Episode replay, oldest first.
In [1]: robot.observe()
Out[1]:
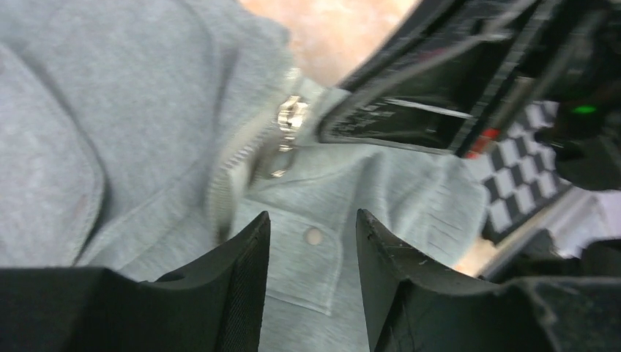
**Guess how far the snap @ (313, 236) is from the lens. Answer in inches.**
11.1 in

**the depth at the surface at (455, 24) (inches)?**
5.6 in

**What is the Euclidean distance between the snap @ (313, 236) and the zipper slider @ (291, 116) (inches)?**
6.7 in

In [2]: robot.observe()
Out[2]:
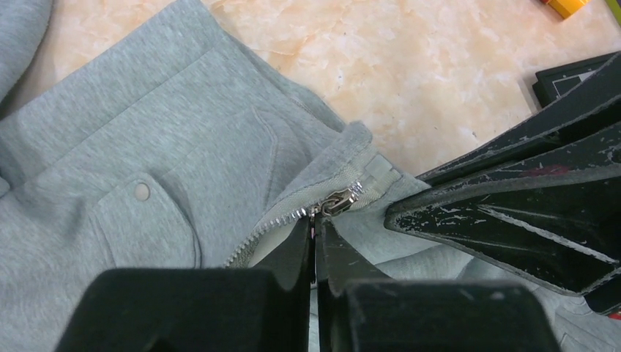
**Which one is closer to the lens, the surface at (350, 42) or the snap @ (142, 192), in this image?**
the snap @ (142, 192)

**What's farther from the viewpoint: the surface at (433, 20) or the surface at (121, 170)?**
the surface at (433, 20)

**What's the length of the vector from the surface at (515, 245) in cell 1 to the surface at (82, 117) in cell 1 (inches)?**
21.1 in

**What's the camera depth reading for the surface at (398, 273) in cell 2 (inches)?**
10.3 in

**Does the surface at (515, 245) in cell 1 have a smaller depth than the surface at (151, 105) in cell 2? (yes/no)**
no

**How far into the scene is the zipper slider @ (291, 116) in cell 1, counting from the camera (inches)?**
5.2 in

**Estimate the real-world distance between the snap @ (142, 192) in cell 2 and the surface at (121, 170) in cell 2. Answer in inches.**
1.6 in

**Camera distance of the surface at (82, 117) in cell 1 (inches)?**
8.5 in

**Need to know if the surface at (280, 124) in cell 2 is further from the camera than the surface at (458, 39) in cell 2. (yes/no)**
no

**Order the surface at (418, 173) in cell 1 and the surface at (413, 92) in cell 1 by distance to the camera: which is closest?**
the surface at (413, 92) in cell 1

